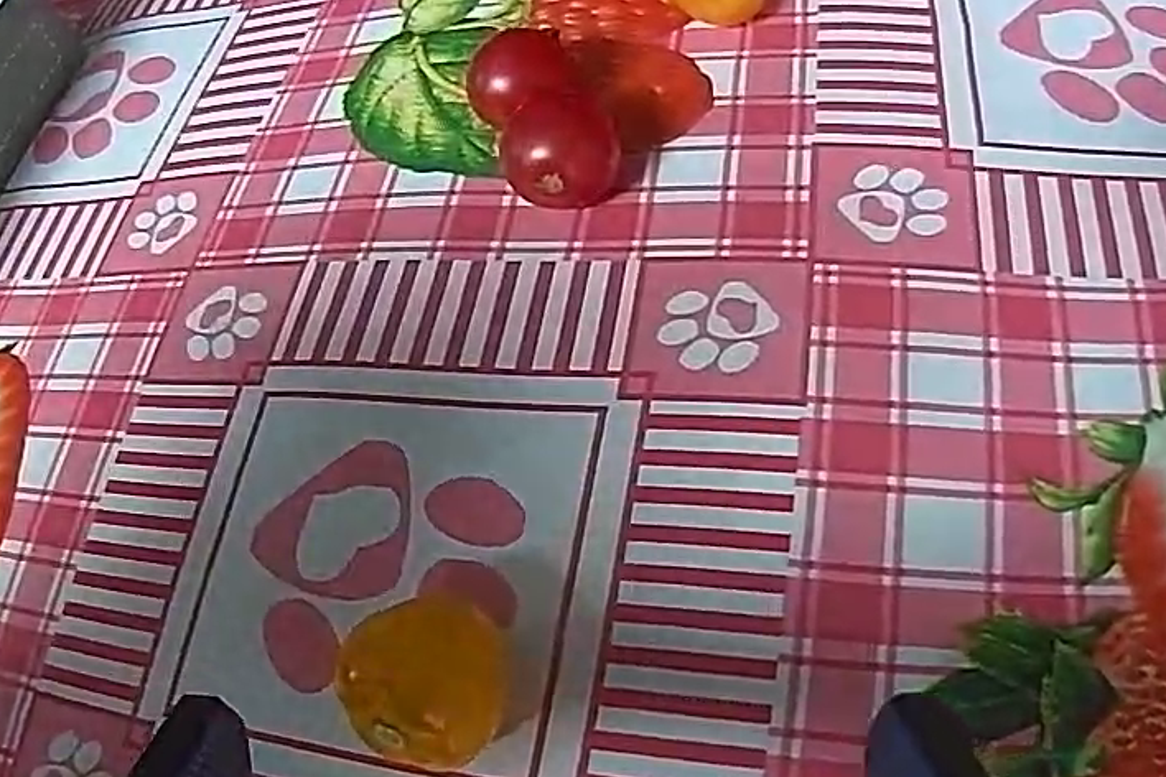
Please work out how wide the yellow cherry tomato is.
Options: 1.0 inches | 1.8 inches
1.0 inches
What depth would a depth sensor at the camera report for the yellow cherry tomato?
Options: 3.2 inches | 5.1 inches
5.1 inches
